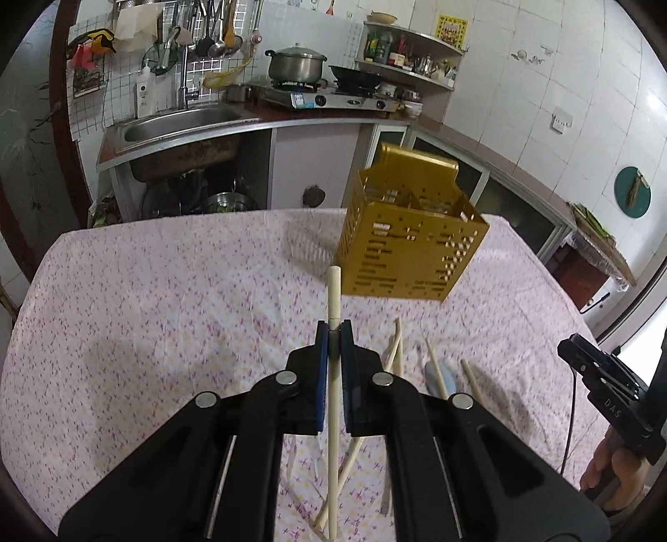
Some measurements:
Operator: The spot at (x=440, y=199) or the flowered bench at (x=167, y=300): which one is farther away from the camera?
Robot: spot at (x=440, y=199)
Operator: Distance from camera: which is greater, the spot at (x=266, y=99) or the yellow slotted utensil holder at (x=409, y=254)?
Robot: spot at (x=266, y=99)
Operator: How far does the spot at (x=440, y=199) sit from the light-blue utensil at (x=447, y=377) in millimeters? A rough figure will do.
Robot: 221
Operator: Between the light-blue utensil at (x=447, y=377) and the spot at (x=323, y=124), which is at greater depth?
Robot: spot at (x=323, y=124)
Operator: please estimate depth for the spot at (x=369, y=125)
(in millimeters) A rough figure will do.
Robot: 1156
